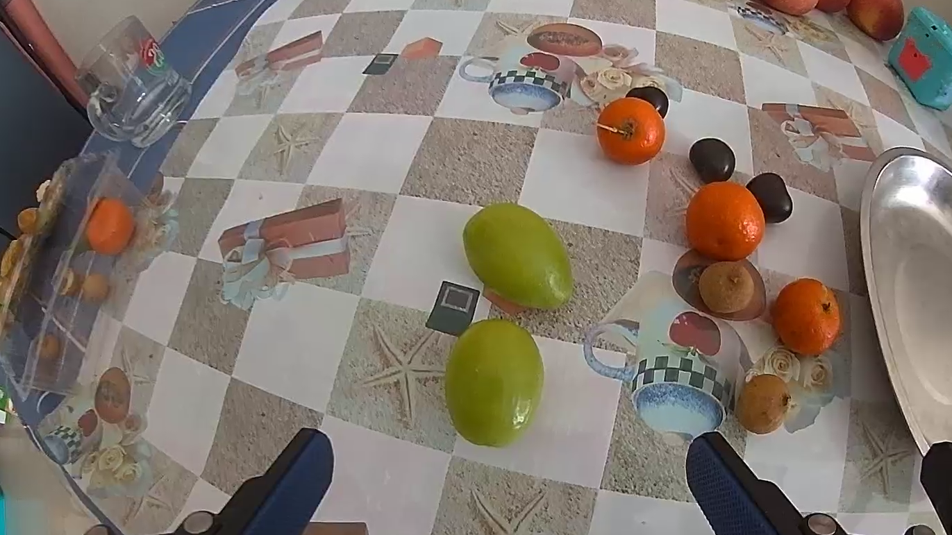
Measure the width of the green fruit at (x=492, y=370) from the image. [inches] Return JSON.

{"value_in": 1.5}

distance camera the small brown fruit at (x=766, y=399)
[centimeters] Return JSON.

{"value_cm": 15.6}

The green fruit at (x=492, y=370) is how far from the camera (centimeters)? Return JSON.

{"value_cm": 15.9}

